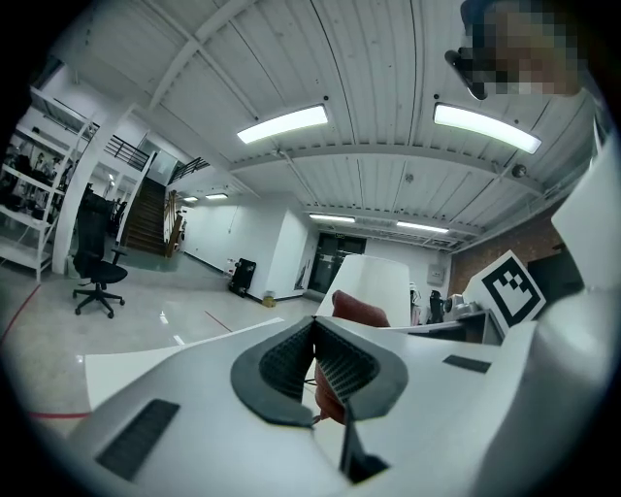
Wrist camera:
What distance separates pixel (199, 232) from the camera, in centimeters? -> about 453 cm
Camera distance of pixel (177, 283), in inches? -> about 91 in
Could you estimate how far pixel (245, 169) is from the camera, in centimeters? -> about 259 cm
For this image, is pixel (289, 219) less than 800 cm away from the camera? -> yes
